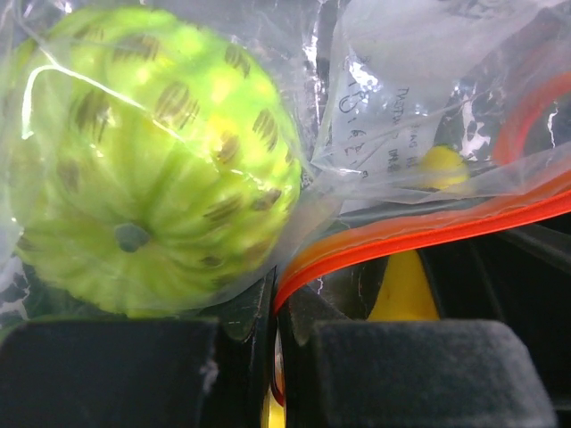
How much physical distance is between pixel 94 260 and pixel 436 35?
176 mm

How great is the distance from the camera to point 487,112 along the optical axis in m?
0.184

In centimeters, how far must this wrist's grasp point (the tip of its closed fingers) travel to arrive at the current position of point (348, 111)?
7.6

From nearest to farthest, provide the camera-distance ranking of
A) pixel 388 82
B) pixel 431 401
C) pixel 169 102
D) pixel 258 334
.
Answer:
pixel 431 401 → pixel 258 334 → pixel 169 102 → pixel 388 82

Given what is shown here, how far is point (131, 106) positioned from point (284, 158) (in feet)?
0.153

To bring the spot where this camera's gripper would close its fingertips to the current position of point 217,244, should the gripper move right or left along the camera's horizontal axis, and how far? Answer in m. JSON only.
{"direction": "left", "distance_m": 0.017}

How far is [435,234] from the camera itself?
8.8 centimetres

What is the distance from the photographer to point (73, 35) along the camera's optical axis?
99mm

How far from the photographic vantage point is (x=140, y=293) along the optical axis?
0.380ft

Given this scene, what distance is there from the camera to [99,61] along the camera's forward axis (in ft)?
0.317

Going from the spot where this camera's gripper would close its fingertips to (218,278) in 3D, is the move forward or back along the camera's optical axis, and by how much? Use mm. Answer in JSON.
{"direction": "back", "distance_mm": 34}

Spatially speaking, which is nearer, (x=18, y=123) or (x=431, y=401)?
(x=431, y=401)

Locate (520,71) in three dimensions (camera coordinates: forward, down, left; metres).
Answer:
(0.182, -0.076, -0.128)

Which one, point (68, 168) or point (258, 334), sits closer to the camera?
point (258, 334)

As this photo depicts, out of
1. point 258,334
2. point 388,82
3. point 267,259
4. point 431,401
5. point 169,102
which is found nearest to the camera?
point 431,401

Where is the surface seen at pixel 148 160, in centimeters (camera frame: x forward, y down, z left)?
(9.8, -1.6, 3.7)

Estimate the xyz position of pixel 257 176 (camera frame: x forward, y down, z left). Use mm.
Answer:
(106, -12, 7)

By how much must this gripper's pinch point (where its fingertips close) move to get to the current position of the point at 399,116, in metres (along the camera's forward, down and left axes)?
(0.018, -0.067, -0.059)

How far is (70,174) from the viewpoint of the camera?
10.2 centimetres

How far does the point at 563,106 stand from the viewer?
0.189m

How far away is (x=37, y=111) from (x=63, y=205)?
0.028 meters

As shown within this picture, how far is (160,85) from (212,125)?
0.71 inches

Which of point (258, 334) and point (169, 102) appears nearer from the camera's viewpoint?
point (258, 334)

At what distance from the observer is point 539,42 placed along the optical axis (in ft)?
0.585

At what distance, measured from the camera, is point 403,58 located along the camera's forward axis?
0.529 feet

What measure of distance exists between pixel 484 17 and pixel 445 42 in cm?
2.4

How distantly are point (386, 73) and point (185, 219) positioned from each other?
0.383ft
